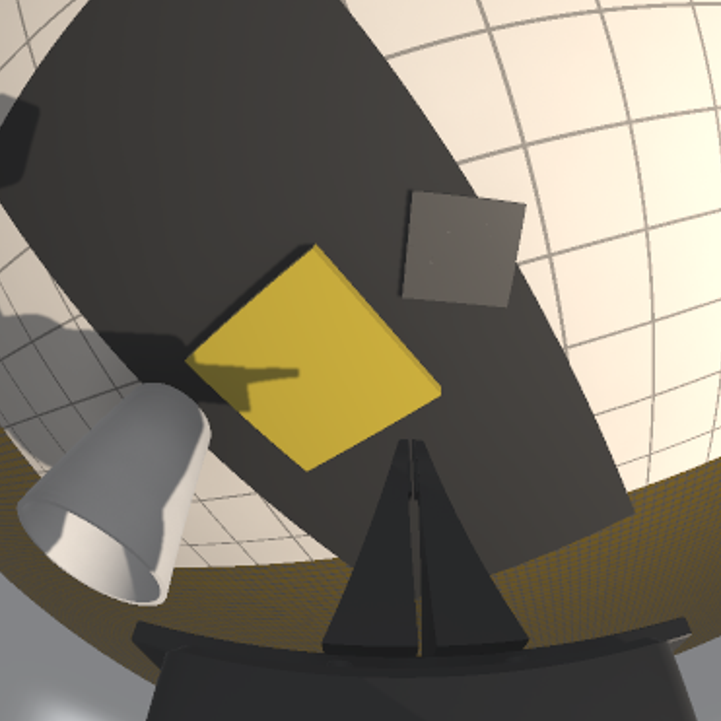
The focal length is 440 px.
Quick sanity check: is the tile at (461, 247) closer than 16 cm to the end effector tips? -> yes
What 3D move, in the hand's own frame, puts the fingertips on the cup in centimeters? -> left 11.6; down 2.2; back 1.7
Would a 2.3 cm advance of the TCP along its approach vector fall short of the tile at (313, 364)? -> yes
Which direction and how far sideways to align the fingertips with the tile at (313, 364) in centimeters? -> left 4.3
